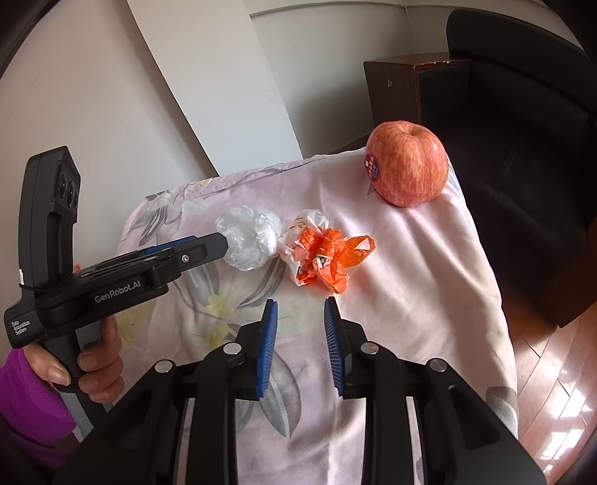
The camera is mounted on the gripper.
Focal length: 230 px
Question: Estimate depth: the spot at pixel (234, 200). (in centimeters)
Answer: ~29.0 centimeters

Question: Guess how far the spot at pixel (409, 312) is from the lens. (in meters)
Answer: ~0.143 meters

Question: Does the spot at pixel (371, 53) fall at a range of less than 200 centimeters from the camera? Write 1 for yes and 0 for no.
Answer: 1

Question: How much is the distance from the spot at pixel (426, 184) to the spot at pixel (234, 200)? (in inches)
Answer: ~8.9 inches

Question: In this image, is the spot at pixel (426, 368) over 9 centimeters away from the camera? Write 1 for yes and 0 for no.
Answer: 0

